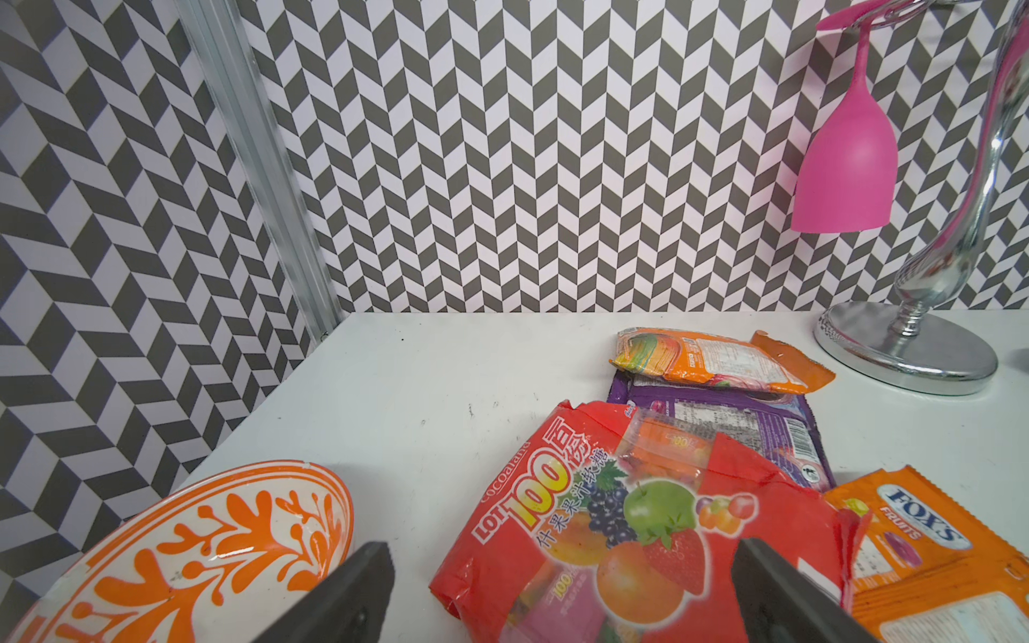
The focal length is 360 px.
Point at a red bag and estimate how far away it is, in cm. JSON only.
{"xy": [612, 517], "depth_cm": 18.0}
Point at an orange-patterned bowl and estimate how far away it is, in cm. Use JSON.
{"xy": [195, 544], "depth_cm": 19.4}
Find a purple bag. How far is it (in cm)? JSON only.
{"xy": [752, 428], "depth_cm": 26.0}
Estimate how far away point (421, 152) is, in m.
0.397
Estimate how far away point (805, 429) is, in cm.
26.0
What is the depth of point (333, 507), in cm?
19.2
